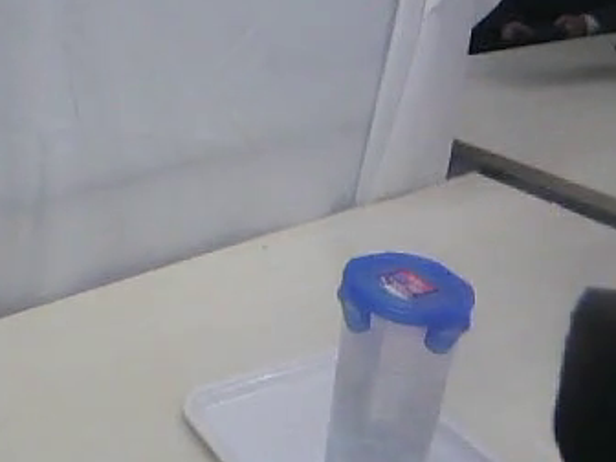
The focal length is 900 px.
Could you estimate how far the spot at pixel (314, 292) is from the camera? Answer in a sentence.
Its depth is about 94.9 centimeters.
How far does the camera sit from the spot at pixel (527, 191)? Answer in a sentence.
That's 136.9 centimeters.
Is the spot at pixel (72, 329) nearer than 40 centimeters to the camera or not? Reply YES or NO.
NO
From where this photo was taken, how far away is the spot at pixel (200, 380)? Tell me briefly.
Roughly 78.9 centimeters from the viewpoint.
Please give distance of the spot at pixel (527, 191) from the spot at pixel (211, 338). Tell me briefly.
Approximately 67.9 centimeters.
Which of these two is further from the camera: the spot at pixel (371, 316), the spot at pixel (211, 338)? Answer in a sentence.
The spot at pixel (211, 338) is farther.
